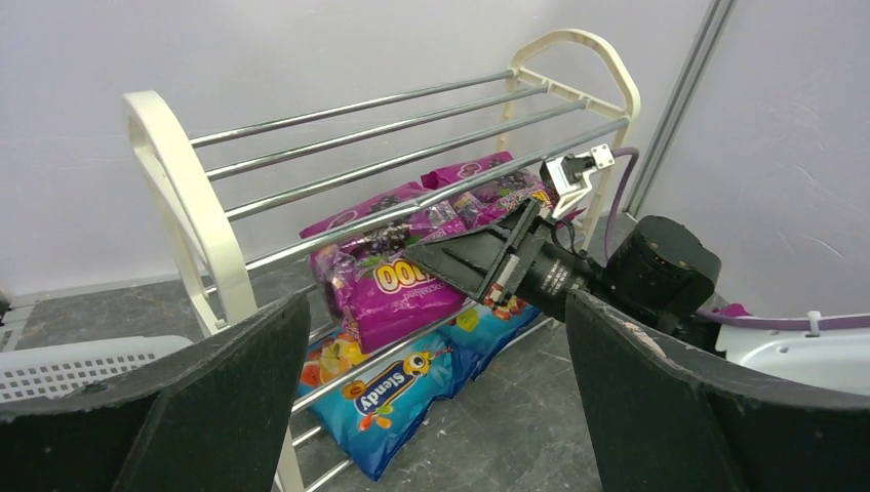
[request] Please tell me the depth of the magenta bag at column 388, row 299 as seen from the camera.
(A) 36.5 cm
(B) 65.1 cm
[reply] A
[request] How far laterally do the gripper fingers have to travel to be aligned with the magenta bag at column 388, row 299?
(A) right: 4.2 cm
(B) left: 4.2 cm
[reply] B
